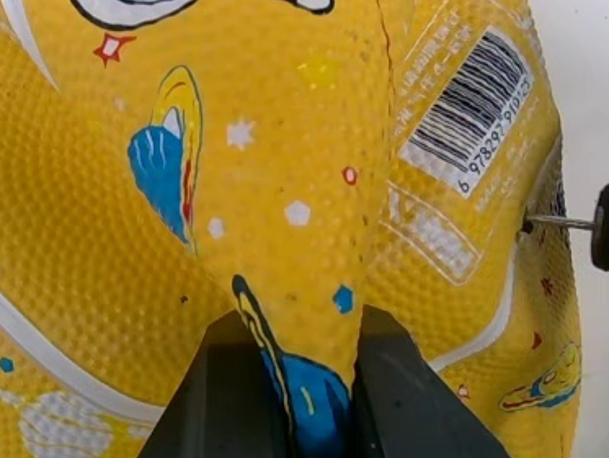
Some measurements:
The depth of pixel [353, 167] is 0.070 meters.
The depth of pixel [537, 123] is 0.133 meters.
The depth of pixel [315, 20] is 0.074 meters.
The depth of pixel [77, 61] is 0.080 meters.
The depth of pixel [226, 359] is 0.070 meters.
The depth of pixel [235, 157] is 0.070 meters.
